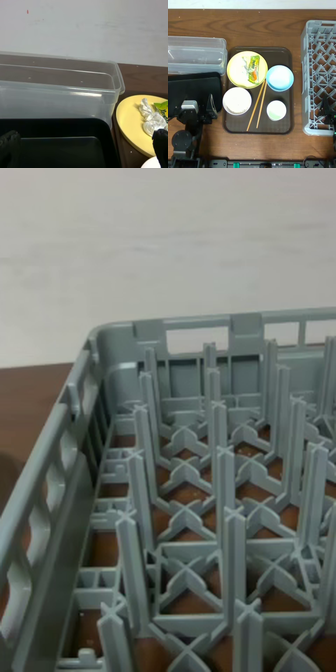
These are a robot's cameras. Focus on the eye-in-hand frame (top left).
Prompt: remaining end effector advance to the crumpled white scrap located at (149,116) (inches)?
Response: 7.1 inches along the approach axis.

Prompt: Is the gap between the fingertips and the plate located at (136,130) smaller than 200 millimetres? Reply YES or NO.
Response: NO

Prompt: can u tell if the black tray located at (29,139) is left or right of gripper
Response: The black tray located at (29,139)? left.

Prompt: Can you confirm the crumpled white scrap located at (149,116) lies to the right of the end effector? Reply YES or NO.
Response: YES

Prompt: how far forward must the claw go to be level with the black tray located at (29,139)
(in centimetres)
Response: That'd be 13.1 centimetres.

